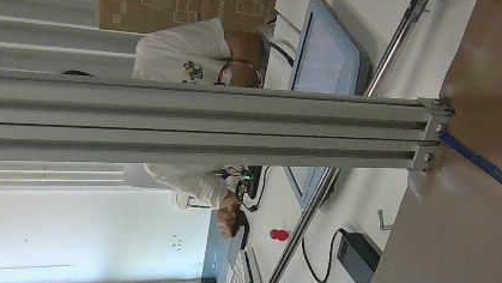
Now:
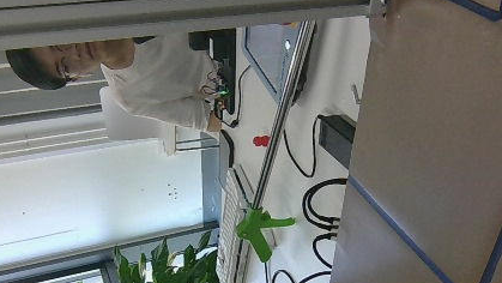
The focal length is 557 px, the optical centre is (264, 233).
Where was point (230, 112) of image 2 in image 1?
[251, 196]
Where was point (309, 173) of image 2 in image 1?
[321, 279]
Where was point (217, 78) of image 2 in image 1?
[244, 163]
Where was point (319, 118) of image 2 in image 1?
[340, 231]
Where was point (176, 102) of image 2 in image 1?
[199, 176]
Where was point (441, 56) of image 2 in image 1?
[477, 226]
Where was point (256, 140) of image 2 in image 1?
[273, 233]
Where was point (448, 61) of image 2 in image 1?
[483, 233]
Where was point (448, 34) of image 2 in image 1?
[487, 208]
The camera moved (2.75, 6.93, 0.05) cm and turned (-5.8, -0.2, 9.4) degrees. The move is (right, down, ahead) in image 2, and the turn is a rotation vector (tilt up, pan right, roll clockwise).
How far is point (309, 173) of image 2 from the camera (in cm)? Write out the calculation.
Match in image 1: (321, 279)
Lens distortion: small
Without the rotation = (321, 279) rotated by (5.8, 0.2, -9.4) degrees = (325, 213)
Parallax in y = 213 − 173 = 40 px
Pixels from centre = 213 − 233 = -20 px
Depth = (focal length × move down − pixels from centre × move ahead) / parallax = (557 × 6.93 − (-20) × 0.05) / 40 = (3860.01 − (-1)) / 40 = 3861.01 / 40 = 96.5 cm
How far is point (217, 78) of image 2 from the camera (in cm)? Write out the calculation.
Match in image 1: (244, 163)
Lens distortion: small
Without the rotation = (244, 163) rotated by (5.8, 0.2, -9.4) degrees = (230, 109)
Parallax in y = 109 − 78 = 31 px
Pixels from centre = 109 − 233 = -124 px
Depth = (focal length × move down − pixels from centre × move ahead) / parallax = (557 × 6.93 − (-124) × 0.05) / 31 = (3860.01 − (-6.2)) / 31 = 3866.21 / 31 = 124.7 cm
